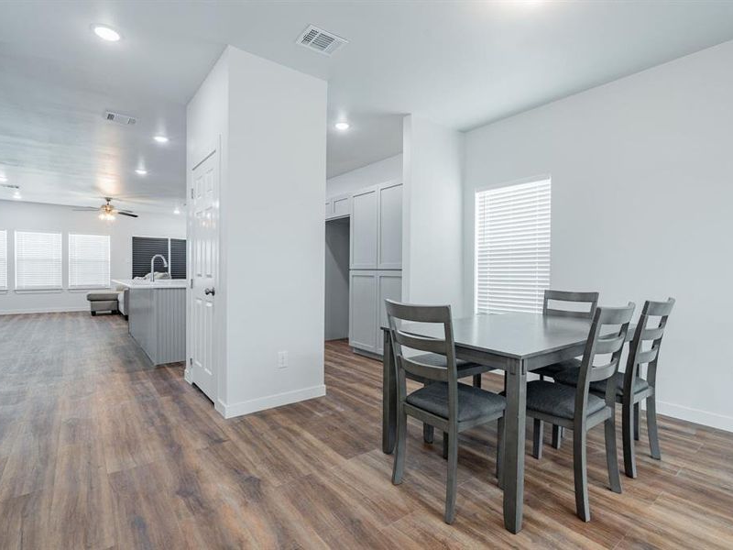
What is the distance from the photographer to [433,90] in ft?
11.7

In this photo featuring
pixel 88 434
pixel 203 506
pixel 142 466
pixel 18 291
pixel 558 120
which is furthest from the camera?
pixel 18 291

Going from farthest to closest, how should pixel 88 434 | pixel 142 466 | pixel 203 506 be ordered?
pixel 88 434 → pixel 142 466 → pixel 203 506

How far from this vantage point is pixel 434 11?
8.14ft

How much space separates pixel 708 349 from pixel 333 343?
14.3ft

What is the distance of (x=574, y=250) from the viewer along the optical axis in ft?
11.8

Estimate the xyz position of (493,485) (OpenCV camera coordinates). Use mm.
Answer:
(664, 1099, 2033)

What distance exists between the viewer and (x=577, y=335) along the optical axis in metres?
2.11

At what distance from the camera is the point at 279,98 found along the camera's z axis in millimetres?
3187

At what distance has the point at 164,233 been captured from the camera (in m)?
11.3

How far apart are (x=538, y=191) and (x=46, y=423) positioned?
4.59 meters

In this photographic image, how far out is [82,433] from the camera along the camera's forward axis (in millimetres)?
2678

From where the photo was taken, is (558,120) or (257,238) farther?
(558,120)

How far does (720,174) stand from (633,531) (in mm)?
2543

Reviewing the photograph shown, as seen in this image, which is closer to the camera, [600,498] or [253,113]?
[600,498]

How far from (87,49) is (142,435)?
287 centimetres

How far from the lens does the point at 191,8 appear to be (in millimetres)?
2497

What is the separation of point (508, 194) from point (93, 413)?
168 inches

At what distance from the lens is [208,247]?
10.9 ft

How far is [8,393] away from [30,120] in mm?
2996

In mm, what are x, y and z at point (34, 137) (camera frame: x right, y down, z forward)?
(-4139, -1720, 4917)

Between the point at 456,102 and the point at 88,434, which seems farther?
the point at 456,102

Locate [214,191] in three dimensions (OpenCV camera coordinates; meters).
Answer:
(-1.23, -0.68, 3.18)
